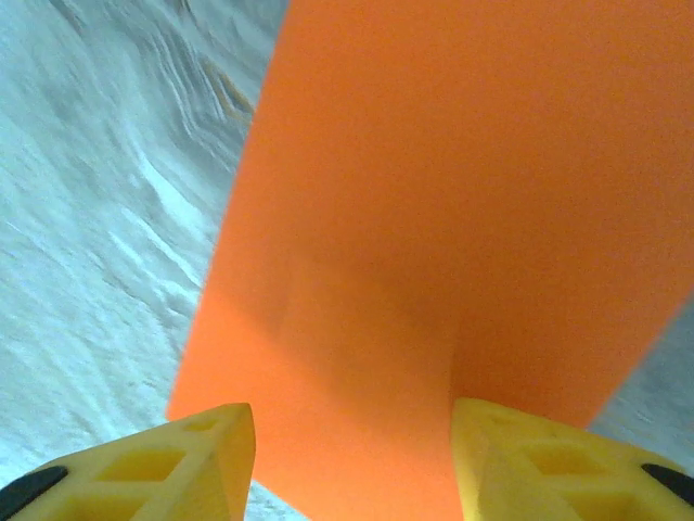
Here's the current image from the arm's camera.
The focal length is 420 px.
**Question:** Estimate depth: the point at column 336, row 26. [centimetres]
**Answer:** approximately 9.3 cm

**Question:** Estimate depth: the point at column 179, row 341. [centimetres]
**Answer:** approximately 12.9 cm

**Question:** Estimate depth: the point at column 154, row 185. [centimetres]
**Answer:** approximately 11.7 cm

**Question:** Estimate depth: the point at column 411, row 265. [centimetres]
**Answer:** approximately 10.3 cm

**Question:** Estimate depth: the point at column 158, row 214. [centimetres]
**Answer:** approximately 11.9 cm

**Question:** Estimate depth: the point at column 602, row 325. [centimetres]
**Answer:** approximately 9.3 cm

